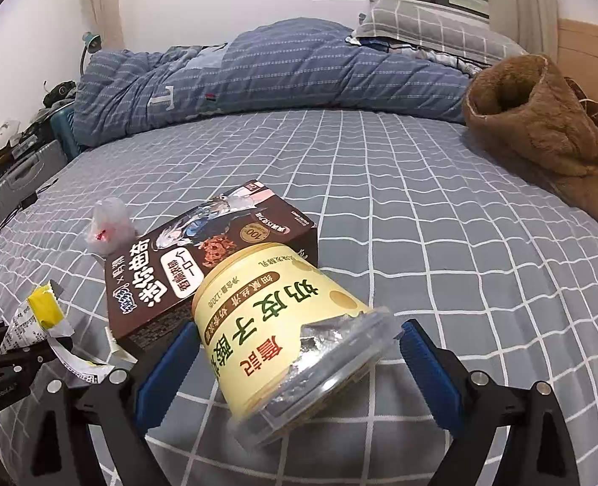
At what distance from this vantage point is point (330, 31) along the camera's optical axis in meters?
0.59

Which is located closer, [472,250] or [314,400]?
[314,400]

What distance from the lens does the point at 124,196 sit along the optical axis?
1.190 ft

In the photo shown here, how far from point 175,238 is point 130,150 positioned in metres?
0.66

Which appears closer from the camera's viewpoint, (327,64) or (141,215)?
(141,215)

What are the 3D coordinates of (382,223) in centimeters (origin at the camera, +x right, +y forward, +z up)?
(8.1, 24.6, 2.0)

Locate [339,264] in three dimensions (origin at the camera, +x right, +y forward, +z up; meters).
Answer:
(0.033, 0.206, -0.017)

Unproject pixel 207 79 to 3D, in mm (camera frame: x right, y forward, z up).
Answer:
(-271, 634, 490)

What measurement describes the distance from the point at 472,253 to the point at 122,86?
1121 millimetres

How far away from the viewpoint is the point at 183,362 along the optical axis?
91mm

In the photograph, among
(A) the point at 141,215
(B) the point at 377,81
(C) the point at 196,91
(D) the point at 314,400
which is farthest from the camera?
(C) the point at 196,91

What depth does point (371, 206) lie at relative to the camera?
0.886 feet

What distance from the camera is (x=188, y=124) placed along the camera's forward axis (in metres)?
0.73

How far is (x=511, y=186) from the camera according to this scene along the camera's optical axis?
0.974ft

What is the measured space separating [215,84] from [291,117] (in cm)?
26.4

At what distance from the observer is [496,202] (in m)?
0.26

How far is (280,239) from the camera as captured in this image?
163 millimetres

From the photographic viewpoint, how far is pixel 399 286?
7.24 inches

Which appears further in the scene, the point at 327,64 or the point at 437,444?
the point at 327,64

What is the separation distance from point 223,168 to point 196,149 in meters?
0.17

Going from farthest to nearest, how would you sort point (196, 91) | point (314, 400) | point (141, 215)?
point (196, 91)
point (141, 215)
point (314, 400)

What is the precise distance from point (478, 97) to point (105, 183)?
0.79m

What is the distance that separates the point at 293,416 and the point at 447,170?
394mm
